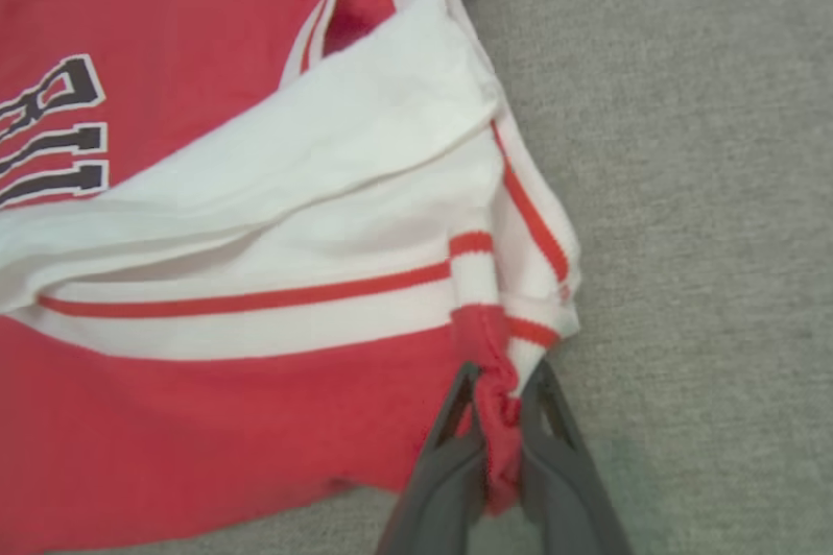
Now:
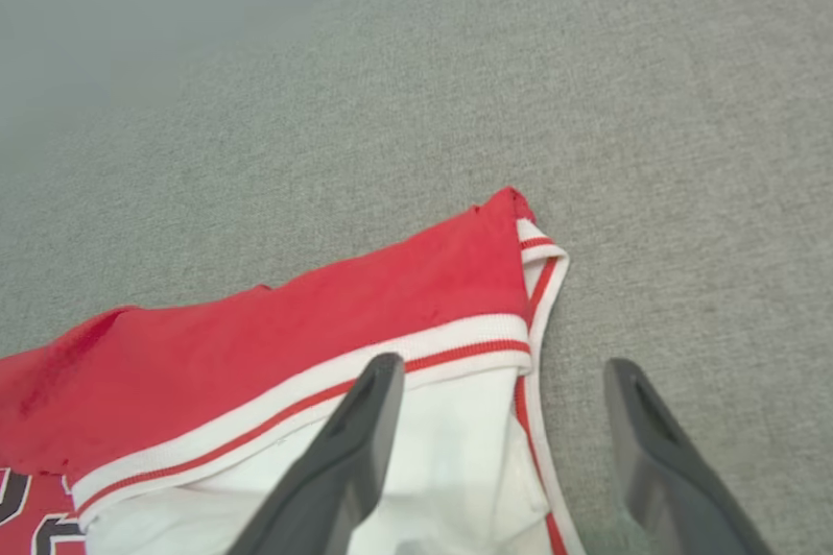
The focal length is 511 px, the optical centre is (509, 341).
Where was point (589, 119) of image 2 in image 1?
[630, 42]
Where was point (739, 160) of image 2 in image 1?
out of view
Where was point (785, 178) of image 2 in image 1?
out of view
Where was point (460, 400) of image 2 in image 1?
hidden
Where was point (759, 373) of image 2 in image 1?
out of view
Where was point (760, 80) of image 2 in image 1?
out of view
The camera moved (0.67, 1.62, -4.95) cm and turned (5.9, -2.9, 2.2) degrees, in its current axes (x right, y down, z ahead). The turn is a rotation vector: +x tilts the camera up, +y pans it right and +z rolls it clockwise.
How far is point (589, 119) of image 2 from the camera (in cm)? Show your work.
In image 1: (630, 42)
Lens distortion: small
Without the rotation = (630, 42) rotated by (-5.9, 2.9, -2.2) degrees = (640, 101)
Disparity in x = 640 - 589 = 51 px
Pixels from centre = 640 - 509 = 131 px
Depth = (focal length * move right - pixels from centre * move ahead) / disparity = (511 * 0.67 - 131 * (-4.95)) / 51 = (342.37 - (-648.45)) / 51 = 990.82 / 51 = 19.4 cm
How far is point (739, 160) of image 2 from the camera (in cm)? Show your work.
In image 1: out of view, so can't triangulate
Depth by eye: about 16.8 cm
